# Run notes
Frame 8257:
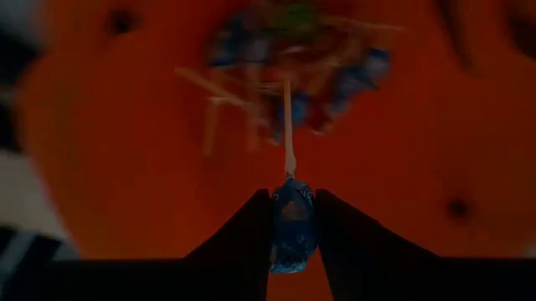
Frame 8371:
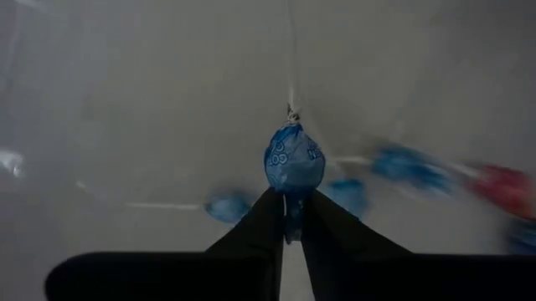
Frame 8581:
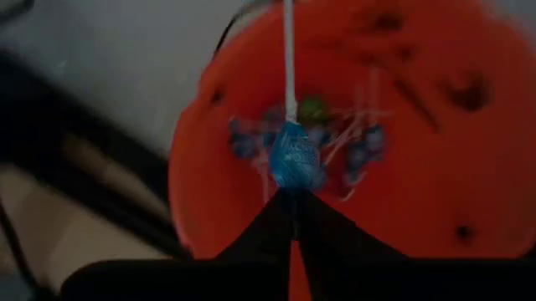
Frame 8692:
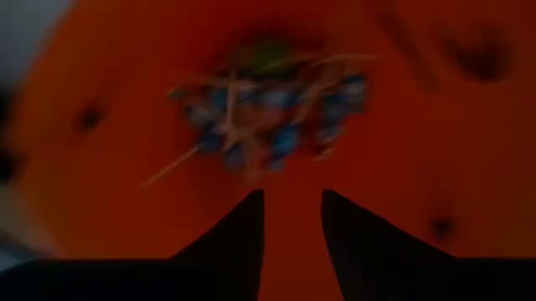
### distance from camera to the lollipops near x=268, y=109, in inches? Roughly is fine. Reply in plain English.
The lollipops near x=268, y=109 sit 7 inches from the camera.

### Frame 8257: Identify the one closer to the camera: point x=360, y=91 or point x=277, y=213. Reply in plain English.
Comparing point x=360, y=91 with point x=277, y=213, the nearer to the camera is point x=277, y=213.

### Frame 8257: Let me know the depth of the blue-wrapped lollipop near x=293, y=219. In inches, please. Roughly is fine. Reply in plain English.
The distance between the camera and the blue-wrapped lollipop near x=293, y=219 comes out to 4 inches.

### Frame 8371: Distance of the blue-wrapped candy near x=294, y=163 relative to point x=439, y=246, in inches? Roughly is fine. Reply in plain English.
Between point x=439, y=246 and the blue-wrapped candy near x=294, y=163, the distance is 5 inches.

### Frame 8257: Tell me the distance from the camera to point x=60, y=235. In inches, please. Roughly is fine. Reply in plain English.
The distance between the camera and point x=60, y=235 comes out to 11 inches.

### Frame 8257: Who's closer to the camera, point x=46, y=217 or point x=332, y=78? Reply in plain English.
Of point x=46, y=217 and point x=332, y=78, nearest the camera position is point x=332, y=78.

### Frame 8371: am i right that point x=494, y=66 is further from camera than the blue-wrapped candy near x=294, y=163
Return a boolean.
True

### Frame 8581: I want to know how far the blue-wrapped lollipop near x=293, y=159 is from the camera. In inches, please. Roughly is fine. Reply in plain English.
The camera sees the blue-wrapped lollipop near x=293, y=159 at a depth of 4 inches.

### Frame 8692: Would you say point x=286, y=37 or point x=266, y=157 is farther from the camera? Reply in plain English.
Given point x=286, y=37 and point x=266, y=157, the farther one from the lens is point x=266, y=157.

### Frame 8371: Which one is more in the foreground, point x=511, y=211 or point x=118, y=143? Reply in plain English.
Of the two, point x=511, y=211 and point x=118, y=143, the one nearest the camera is point x=511, y=211.

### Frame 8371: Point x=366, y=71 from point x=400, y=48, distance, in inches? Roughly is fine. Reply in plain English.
Point x=366, y=71 and point x=400, y=48 are 1 inch apart.

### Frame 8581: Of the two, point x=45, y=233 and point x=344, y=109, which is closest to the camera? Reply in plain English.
Comparing point x=45, y=233 with point x=344, y=109, the nearer to the camera is point x=344, y=109.

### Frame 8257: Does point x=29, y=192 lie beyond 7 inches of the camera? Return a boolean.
True

